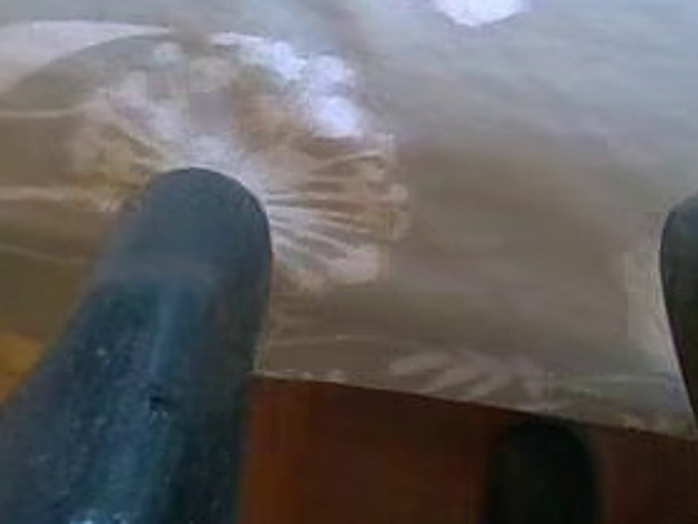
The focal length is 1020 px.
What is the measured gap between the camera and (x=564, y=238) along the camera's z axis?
0.811 ft

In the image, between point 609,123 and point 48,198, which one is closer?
point 609,123

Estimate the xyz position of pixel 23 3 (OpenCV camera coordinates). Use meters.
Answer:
(-0.083, -0.066, 0.253)

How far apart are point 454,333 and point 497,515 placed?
427mm

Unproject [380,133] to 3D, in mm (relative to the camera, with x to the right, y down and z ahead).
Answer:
(8, -32, 247)

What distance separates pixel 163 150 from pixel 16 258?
0.06 metres

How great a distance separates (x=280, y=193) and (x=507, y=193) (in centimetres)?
5.8

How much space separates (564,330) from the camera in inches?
10.31

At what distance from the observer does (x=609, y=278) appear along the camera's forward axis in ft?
0.82

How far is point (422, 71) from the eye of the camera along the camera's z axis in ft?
0.80

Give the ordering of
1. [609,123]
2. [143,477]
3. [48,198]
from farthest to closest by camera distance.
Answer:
1. [48,198]
2. [609,123]
3. [143,477]

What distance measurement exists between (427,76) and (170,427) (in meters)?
0.19

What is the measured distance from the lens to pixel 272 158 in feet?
0.83

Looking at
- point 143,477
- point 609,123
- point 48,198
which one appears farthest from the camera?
point 48,198

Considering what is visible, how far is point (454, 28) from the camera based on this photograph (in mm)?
242

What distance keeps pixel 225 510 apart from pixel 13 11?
209mm

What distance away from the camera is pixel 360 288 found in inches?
10.44

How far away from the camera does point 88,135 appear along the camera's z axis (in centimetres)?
25.7

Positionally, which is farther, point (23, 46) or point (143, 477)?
point (23, 46)

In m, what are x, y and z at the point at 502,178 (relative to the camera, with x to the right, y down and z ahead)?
(0.038, -0.021, 0.245)

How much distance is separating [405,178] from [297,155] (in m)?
0.03

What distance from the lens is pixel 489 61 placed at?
241mm
